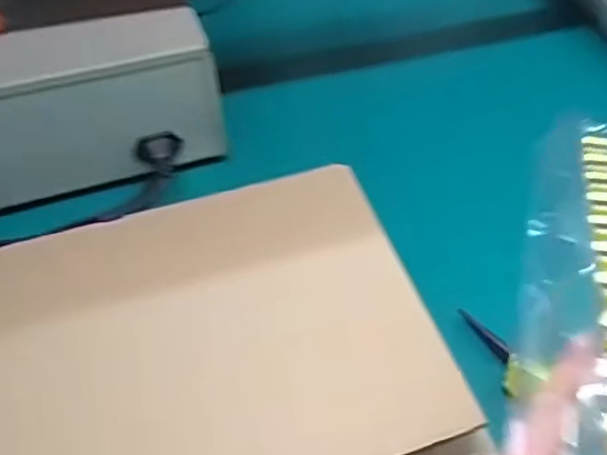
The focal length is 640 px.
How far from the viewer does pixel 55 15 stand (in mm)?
674

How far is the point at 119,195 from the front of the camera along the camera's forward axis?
2.267 ft

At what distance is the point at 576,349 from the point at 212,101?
0.454 metres

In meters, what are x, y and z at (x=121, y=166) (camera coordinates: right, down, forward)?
(-0.170, -0.057, 0.625)

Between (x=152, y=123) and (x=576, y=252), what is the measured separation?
0.443 m

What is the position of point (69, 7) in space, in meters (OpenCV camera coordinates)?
(-0.237, -0.223, 0.685)

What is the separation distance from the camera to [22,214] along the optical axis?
0.647 m

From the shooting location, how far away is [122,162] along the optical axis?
623 mm

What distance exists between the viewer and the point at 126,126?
605 mm

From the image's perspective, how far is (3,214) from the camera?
0.640 meters

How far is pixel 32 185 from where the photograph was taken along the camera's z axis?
24.44 inches

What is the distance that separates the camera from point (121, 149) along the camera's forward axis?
0.614 meters

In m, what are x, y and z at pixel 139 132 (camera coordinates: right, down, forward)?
(-0.149, -0.087, 0.610)

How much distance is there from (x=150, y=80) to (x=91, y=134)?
2.89 inches

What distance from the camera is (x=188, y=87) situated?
598 mm
